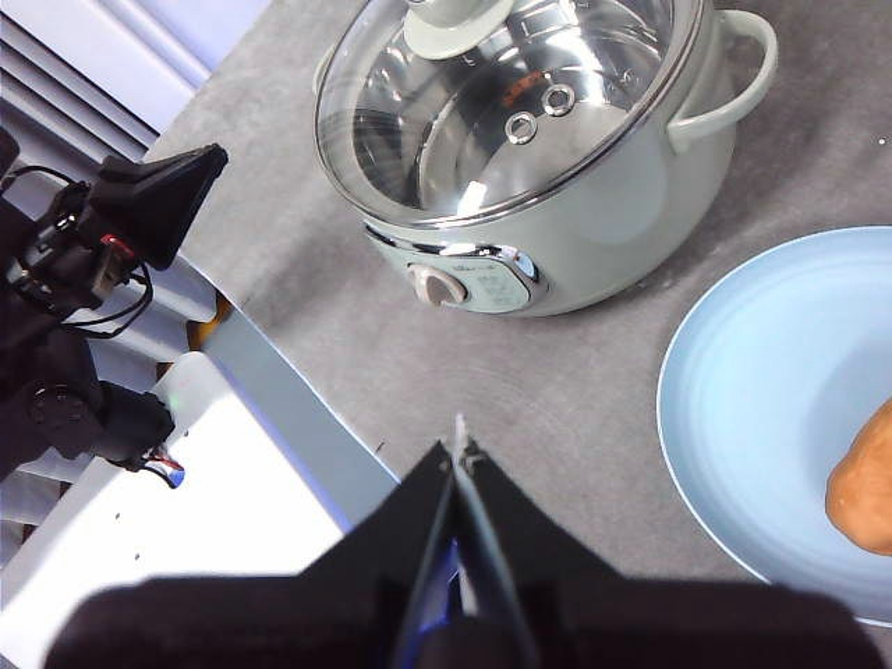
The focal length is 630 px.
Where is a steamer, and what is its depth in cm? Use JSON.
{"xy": [559, 239], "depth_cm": 33.3}
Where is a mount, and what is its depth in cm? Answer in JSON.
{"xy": [138, 209], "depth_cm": 38.5}
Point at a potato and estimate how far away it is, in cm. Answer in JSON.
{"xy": [864, 481], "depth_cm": 27.0}
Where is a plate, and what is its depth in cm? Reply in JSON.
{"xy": [753, 404], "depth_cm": 34.5}
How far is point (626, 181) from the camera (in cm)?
31.8
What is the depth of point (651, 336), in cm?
39.3
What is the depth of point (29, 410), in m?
0.422
